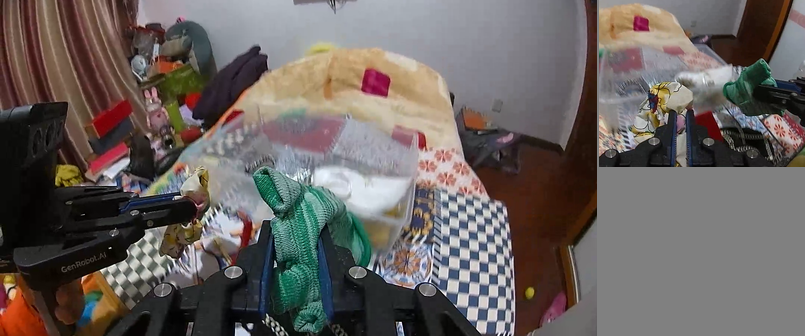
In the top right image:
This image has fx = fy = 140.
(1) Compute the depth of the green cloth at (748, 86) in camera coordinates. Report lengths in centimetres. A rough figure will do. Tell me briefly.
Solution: The camera is separated from the green cloth at (748, 86) by 16 centimetres.
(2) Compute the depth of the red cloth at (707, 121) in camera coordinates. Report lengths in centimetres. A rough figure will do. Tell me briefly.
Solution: The camera is separated from the red cloth at (707, 121) by 18 centimetres.
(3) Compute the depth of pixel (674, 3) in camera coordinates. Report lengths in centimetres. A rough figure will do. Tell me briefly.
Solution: The camera is separated from pixel (674, 3) by 141 centimetres.
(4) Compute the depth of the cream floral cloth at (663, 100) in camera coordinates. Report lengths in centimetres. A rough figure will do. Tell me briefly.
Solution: The camera is separated from the cream floral cloth at (663, 100) by 13 centimetres.
